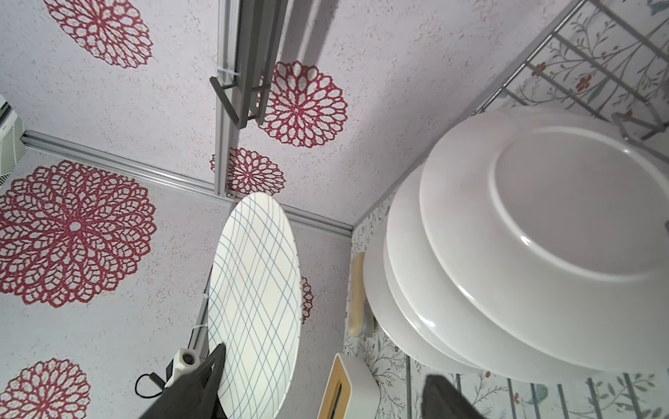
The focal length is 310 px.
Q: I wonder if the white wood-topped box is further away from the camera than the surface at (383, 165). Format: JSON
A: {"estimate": false}
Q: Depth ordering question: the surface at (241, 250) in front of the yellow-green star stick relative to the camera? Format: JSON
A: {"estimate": null}
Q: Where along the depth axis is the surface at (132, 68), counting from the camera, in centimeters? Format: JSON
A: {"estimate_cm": 57.0}
